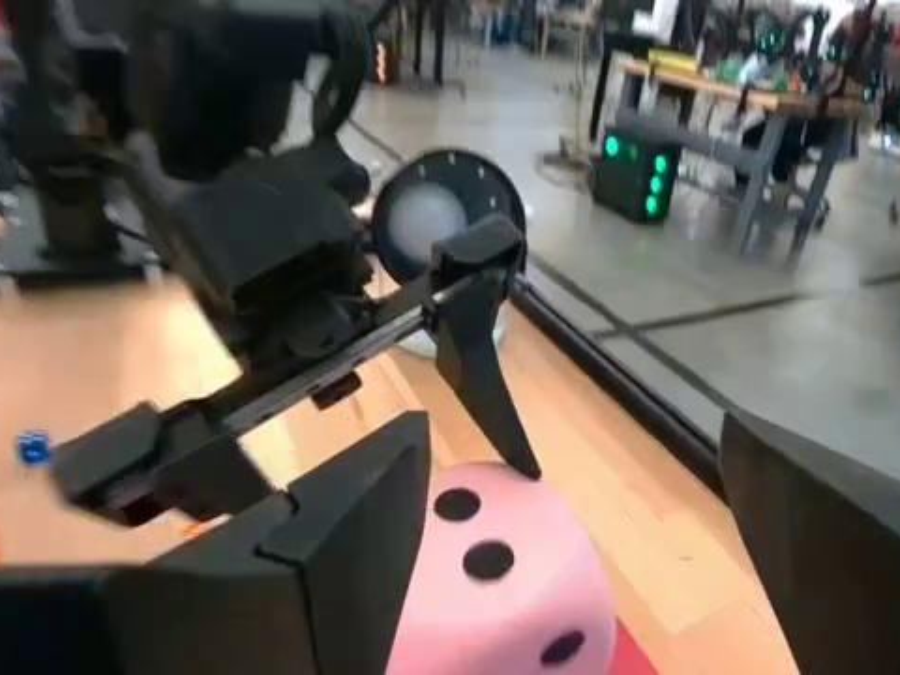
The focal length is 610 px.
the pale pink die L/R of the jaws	left
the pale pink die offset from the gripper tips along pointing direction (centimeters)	4
